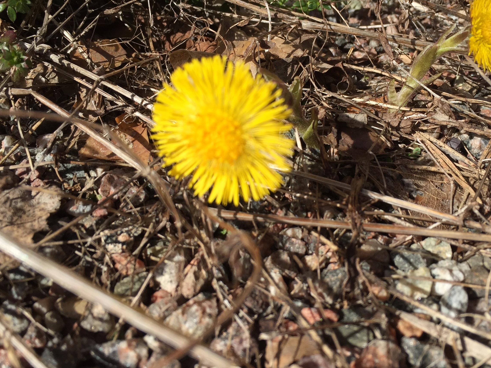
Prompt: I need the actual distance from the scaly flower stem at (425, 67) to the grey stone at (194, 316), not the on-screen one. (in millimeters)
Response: roughly 89 millimeters

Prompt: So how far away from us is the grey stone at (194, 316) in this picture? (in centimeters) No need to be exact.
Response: roughly 12 centimeters

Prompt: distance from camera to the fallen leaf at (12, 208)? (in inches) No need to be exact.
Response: roughly 5 inches

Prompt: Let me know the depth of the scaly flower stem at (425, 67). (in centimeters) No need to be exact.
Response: roughly 15 centimeters

